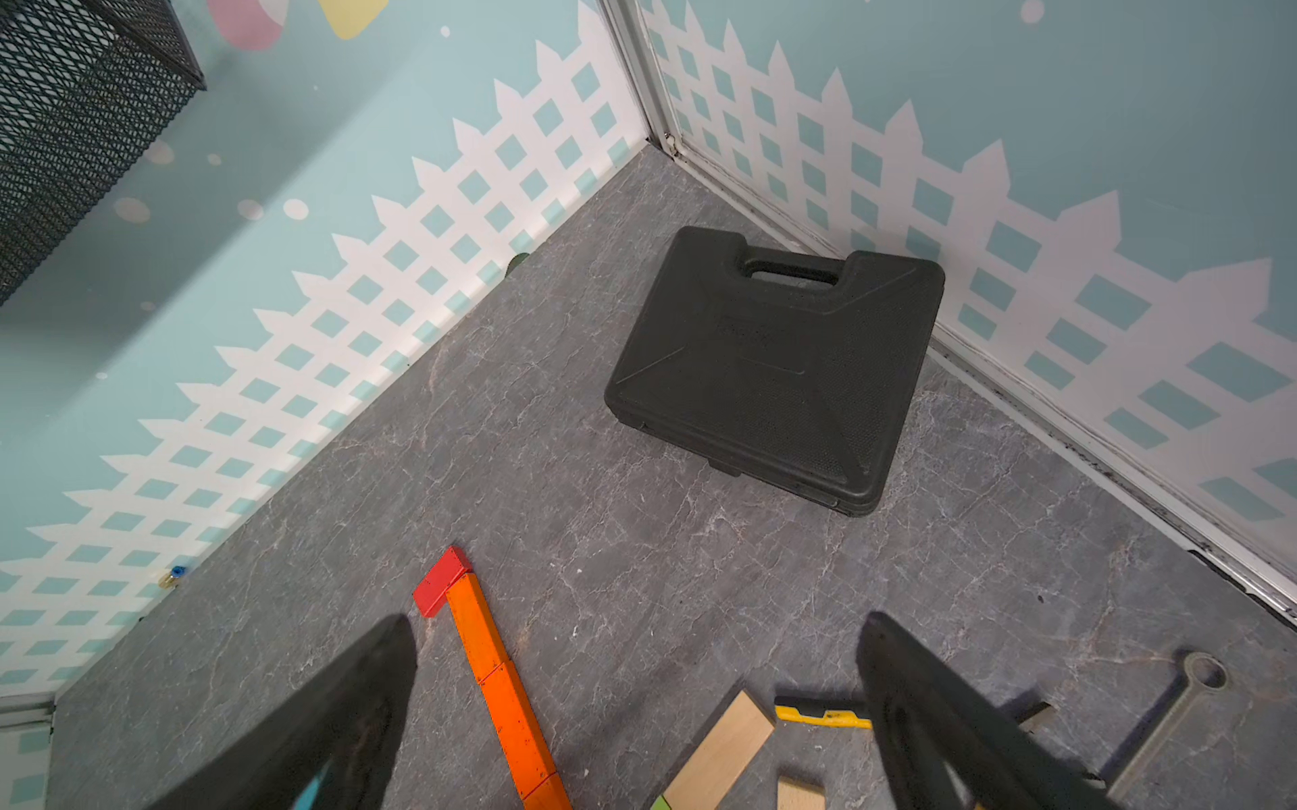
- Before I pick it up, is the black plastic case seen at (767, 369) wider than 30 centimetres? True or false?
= False.
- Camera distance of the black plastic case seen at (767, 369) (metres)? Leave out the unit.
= 0.365
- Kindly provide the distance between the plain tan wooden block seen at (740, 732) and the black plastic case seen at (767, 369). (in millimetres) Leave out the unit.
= 250
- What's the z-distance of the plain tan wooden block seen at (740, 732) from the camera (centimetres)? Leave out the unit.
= 32.4
